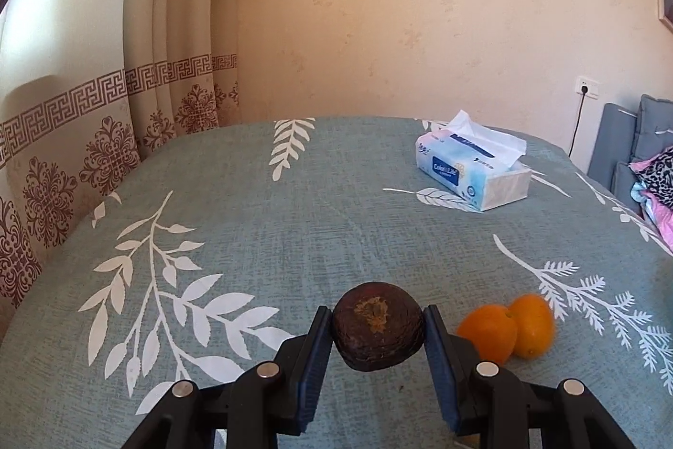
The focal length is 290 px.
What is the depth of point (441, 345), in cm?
9.3
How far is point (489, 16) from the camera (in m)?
0.83
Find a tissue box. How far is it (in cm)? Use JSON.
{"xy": [461, 165], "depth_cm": 30.7}
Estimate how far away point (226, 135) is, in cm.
40.7
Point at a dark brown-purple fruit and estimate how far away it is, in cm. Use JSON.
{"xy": [376, 319], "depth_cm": 11.1}
